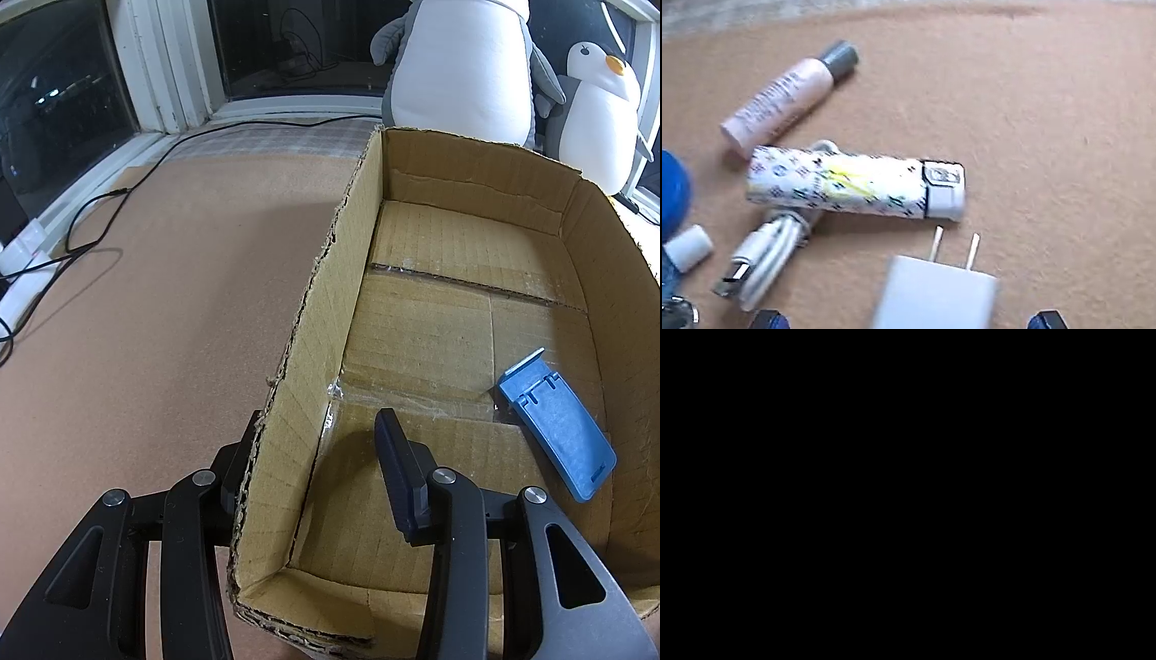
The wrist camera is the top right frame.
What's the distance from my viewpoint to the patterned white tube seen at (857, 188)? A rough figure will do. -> ~0.17 m.
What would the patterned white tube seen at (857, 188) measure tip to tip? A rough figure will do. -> ~0.08 m.
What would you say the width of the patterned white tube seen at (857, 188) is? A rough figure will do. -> ~0.02 m.
